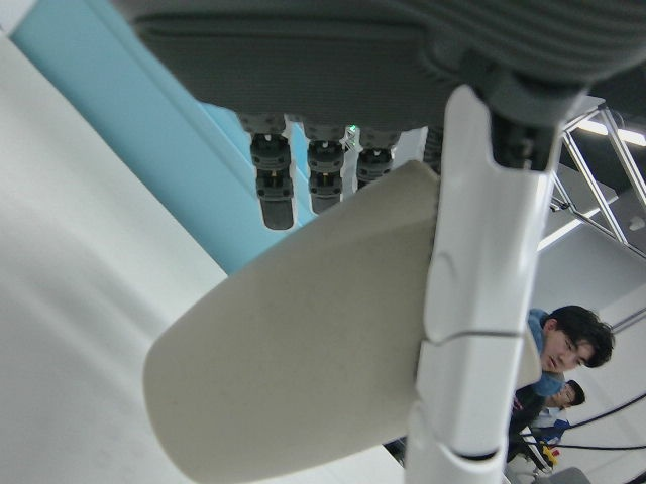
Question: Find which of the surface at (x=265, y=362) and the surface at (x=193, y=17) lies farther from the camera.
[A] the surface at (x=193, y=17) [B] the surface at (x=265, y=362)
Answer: [B] the surface at (x=265, y=362)

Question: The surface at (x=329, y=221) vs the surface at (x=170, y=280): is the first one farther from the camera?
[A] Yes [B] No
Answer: [B] No

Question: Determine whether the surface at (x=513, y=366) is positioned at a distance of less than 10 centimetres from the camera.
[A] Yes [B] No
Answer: [A] Yes

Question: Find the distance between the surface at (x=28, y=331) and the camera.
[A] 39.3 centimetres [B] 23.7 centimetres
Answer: [B] 23.7 centimetres

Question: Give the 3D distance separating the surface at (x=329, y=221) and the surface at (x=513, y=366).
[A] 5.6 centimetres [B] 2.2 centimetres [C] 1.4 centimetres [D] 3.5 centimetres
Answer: [A] 5.6 centimetres

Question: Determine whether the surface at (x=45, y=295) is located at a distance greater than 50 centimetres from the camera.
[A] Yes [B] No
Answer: [B] No

